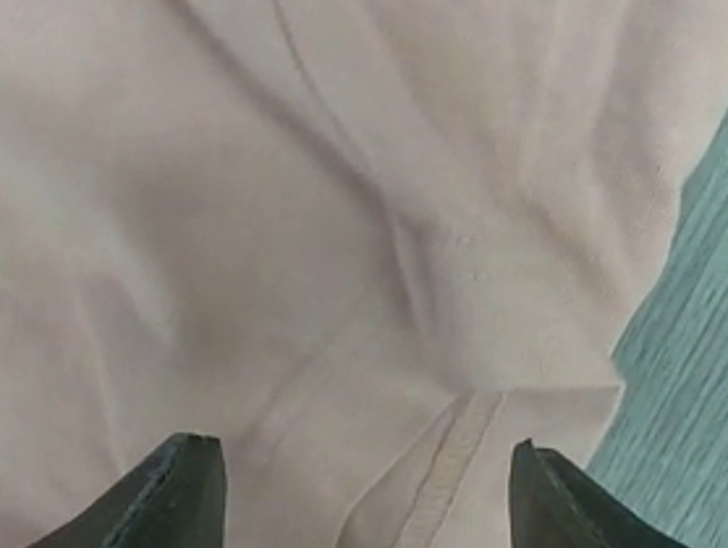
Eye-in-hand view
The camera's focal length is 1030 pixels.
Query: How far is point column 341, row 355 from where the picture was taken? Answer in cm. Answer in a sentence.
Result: The camera's distance to point column 341, row 355 comes out to 19.2 centimetres.
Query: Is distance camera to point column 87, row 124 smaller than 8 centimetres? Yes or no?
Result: no
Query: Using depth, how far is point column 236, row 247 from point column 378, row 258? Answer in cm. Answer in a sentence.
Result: Measured in 3D, the distance from point column 236, row 247 to point column 378, row 258 is 2.6 centimetres.
